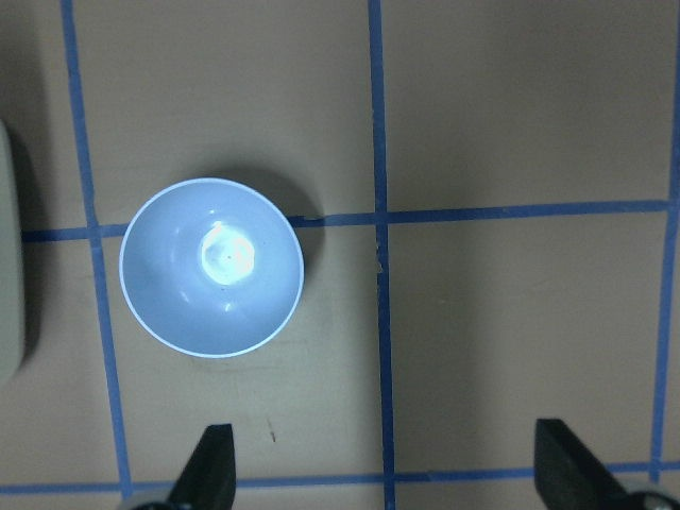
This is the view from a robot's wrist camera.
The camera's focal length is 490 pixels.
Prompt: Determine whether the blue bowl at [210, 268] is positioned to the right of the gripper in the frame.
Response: No.

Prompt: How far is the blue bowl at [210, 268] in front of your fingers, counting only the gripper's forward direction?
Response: Roughly 0.255 m.

